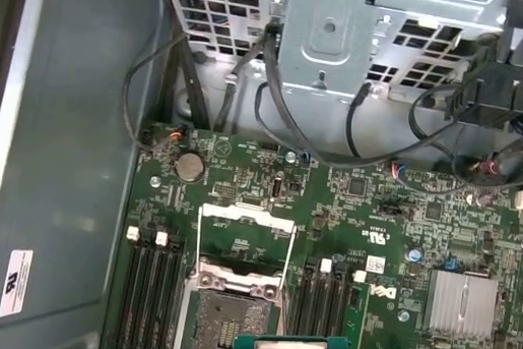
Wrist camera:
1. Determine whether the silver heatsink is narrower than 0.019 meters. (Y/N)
N
